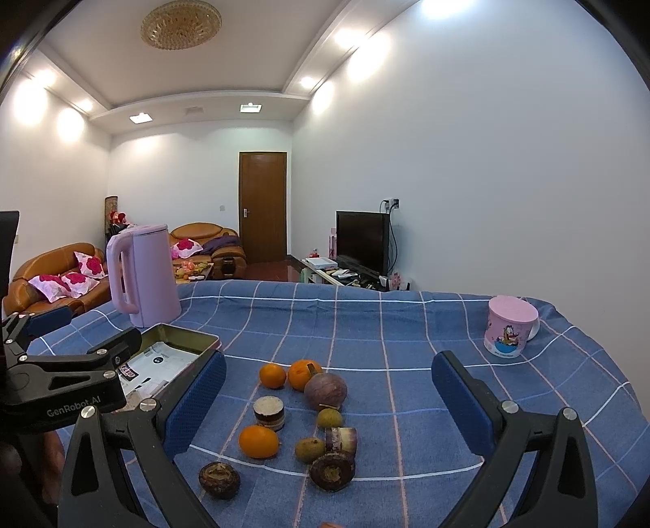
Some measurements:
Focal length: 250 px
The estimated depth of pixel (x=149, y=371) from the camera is 29.9 centimetres.
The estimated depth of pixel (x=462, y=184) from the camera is 114.5 centimetres.
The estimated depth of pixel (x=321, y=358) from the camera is 38.0 centimetres.
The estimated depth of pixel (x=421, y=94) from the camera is 123.3 centimetres.
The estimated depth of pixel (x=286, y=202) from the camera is 444.1 centimetres.
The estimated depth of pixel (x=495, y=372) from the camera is 31.1 centimetres.
